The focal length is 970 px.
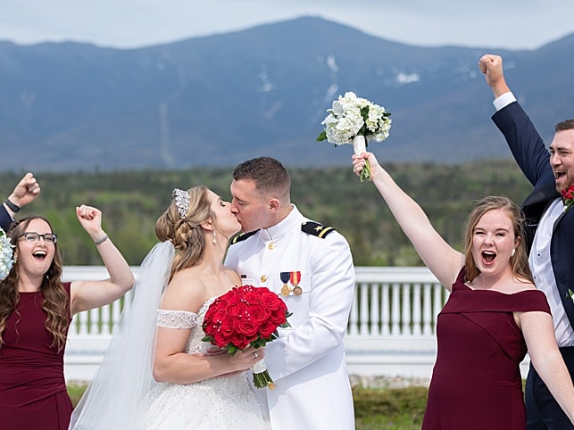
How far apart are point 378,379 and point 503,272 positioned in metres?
5.66

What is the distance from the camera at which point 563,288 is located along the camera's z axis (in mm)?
4864

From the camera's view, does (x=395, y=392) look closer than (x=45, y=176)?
Yes

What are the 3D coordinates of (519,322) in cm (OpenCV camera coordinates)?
(101, 47, 423)

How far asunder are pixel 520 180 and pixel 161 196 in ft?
53.8

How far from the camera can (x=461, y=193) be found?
39.0m

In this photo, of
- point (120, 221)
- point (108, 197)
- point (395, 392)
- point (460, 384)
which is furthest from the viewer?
point (108, 197)

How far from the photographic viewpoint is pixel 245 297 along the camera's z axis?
4.14 metres

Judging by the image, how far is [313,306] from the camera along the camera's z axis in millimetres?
4584

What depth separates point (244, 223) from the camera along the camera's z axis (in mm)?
4663

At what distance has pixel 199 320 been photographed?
443 cm

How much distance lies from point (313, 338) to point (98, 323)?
640 cm

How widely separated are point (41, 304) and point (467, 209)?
28.6 metres

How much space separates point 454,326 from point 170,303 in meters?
1.28

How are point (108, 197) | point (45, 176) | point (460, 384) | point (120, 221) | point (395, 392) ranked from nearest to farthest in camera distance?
point (460, 384) < point (395, 392) < point (120, 221) < point (108, 197) < point (45, 176)

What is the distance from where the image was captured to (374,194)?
42.9m

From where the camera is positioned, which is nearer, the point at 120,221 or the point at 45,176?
the point at 120,221

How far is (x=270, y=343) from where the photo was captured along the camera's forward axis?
4513 mm

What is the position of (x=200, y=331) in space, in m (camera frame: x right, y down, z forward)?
(-0.40, 0.54, 4.45)

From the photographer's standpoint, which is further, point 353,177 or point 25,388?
point 353,177

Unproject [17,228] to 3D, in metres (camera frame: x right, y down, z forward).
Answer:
(-1.37, 0.07, 4.84)

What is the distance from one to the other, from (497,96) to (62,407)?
2.90 m

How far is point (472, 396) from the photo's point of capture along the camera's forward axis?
4.28m
